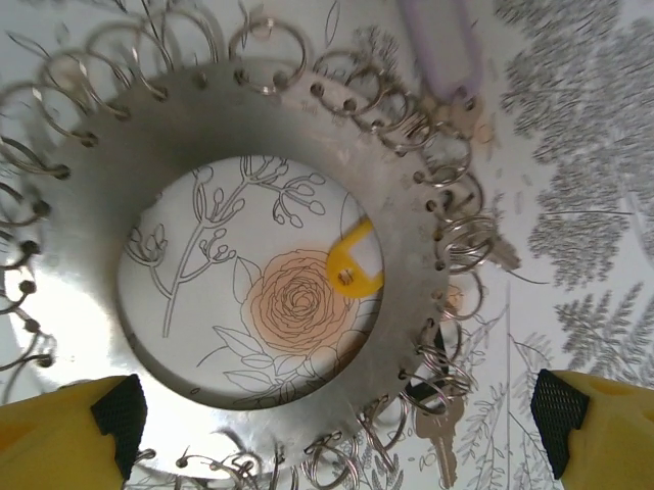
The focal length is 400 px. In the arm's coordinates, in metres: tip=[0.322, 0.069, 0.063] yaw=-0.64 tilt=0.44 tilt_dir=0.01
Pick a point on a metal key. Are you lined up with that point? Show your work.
Metal key: pixel (434, 428)
Spot straight below the gripper: (286, 318)
Gap right in the picture ~ 0.063 m
Gap up in the picture ~ -0.059 m
Picture right, in the arm's axes = (cos(yaw), sin(yaw)) = (cos(-0.64), sin(-0.64)) = (0.802, -0.597)
Picture up, in the arm's axes = (-sin(yaw), cos(yaw)) = (0.597, 0.802)
Move = gap right * picture right + gap up * picture up = 0.063 * (0.802, -0.597) + (-0.059) * (0.597, 0.802) = (0.015, -0.085) m
Goal = tip + move = (0.322, 0.069) + (0.015, -0.085) = (0.337, -0.016) m
Distance to move = sqrt(0.015**2 + (-0.085)**2) = 0.086 m
Lined up (within 0.02 m)? 0.086 >= 0.02, so no
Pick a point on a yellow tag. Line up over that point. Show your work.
Yellow tag: pixel (348, 278)
Spot straight below the gripper: (286, 318)
Gap right in the picture ~ 0.023 m
Gap up in the picture ~ 0.012 m
Picture right, in the arm's axes = (cos(yaw), sin(yaw)) = (cos(-0.64), sin(-0.64)) = (0.802, -0.597)
Picture up, in the arm's axes = (-sin(yaw), cos(yaw)) = (0.597, 0.802)
Move = gap right * picture right + gap up * picture up = 0.023 * (0.802, -0.597) + 0.012 * (0.597, 0.802) = (0.026, -0.004) m
Goal = tip + move = (0.322, 0.069) + (0.026, -0.004) = (0.348, 0.065) m
Distance to move = sqrt(0.026**2 + (-0.004)**2) = 0.026 m
Already lined up (within 0.02 m)? 0.026 >= 0.02, so no
